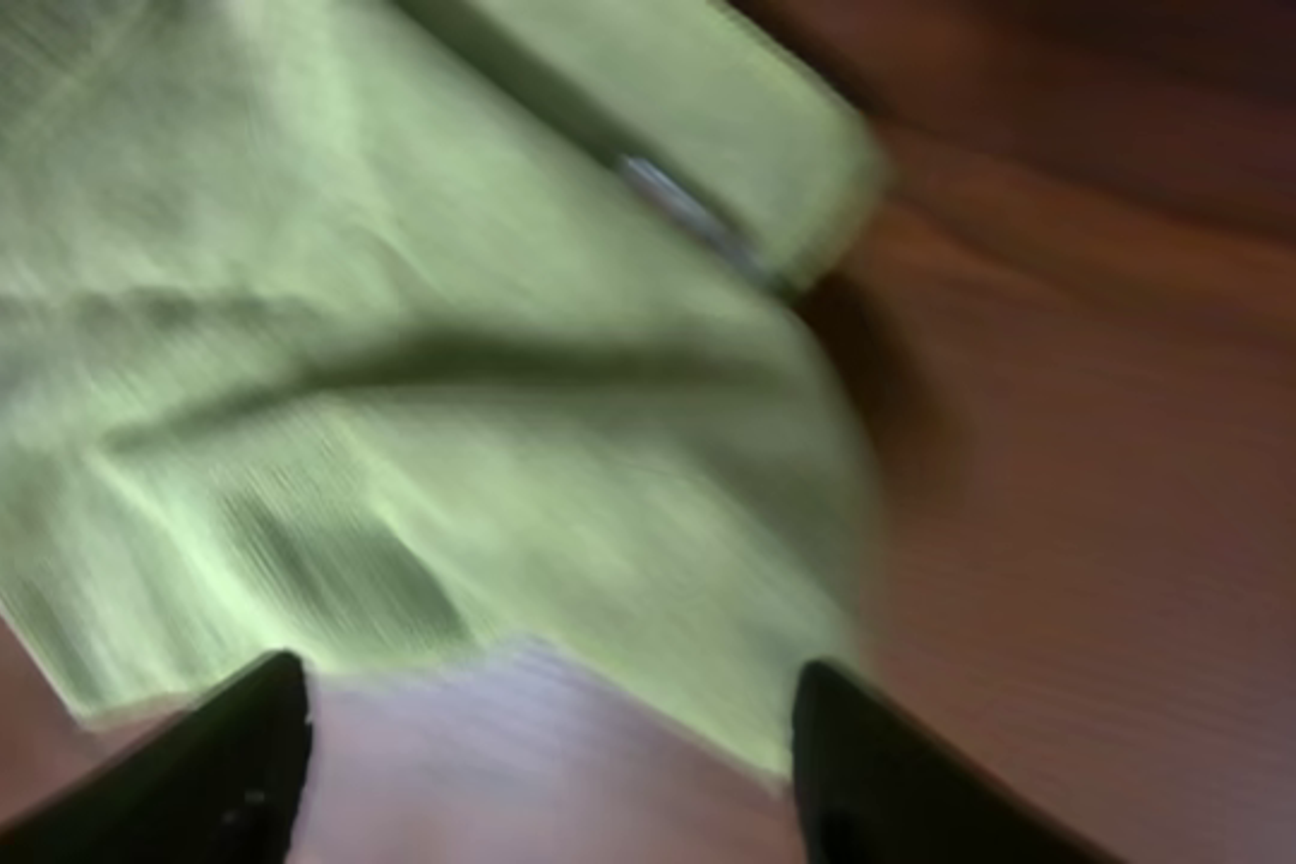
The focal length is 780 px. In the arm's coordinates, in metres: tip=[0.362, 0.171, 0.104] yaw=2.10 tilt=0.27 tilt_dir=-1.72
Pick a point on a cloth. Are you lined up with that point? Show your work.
Cloth: pixel (373, 416)
Where the gripper would land: (619, 507)
Offset right in the image ~ -0.063 m
Offset up in the image ~ 0.011 m
Image right, in the arm's axes = (cos(yaw), sin(yaw)) = (cos(2.10), sin(2.10)) = (-0.505, 0.863)
Image up, in the arm's axes = (-sin(yaw), cos(yaw)) = (-0.863, -0.505)
Move = offset right * image right + offset up * image up = -0.063 * (-0.505, 0.863) + 0.011 * (-0.863, -0.505) = (0.022, -0.060) m
Target = tip + move = (0.362, 0.171) + (0.022, -0.060) = (0.384, 0.111) m
Distance to move = sqrt(0.022**2 + (-0.060)**2) = 0.064 m
Lined up (within 0.02 m)? 0.064 >= 0.02, so no
